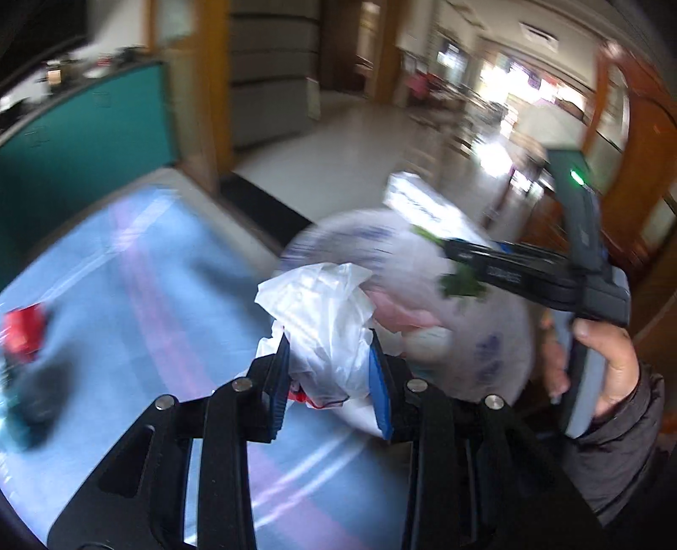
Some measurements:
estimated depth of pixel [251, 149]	1.638 m
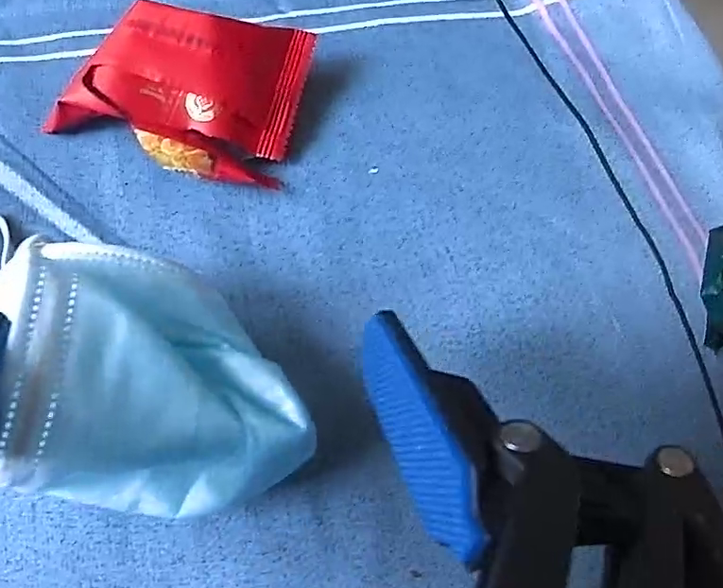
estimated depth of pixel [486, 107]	0.230 m
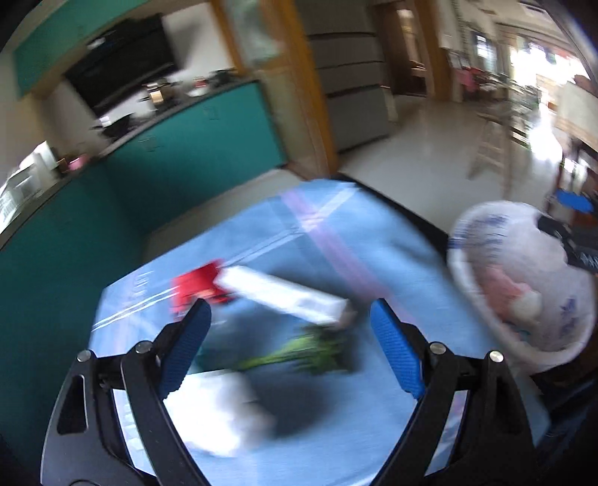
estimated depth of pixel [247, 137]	1.553 m
